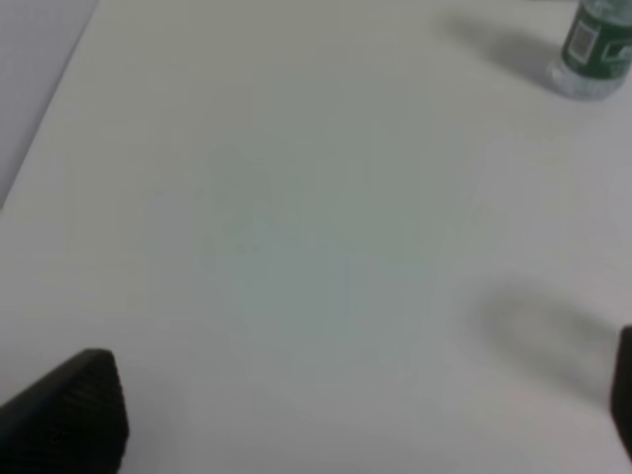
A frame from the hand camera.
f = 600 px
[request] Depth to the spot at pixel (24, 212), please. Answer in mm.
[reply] approximately 392 millimetres
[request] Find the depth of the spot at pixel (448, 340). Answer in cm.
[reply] approximately 33.8 centimetres
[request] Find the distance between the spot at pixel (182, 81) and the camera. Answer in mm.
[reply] approximately 478 millimetres
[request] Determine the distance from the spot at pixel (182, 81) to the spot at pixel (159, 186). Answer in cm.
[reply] approximately 11.2 centimetres
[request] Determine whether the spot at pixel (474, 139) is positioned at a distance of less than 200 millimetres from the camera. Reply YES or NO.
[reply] NO
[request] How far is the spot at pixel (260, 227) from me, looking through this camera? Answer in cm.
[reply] approximately 38.7 centimetres
